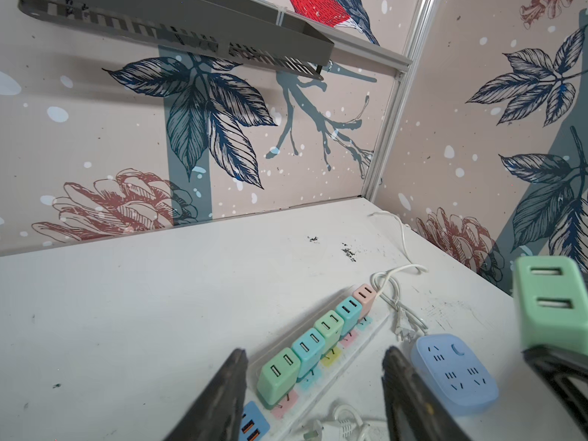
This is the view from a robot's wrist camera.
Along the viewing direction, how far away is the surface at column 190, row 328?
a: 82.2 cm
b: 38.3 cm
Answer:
b
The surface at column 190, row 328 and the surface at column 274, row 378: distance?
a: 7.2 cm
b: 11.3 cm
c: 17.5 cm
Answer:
c
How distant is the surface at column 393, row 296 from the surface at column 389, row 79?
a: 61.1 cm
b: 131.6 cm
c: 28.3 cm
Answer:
a
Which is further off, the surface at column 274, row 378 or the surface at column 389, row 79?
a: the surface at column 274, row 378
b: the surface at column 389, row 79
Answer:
b
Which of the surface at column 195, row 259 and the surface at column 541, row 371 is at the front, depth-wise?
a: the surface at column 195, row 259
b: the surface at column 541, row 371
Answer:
b
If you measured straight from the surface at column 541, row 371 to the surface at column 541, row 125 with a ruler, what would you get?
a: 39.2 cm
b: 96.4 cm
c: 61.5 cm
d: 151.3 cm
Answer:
c
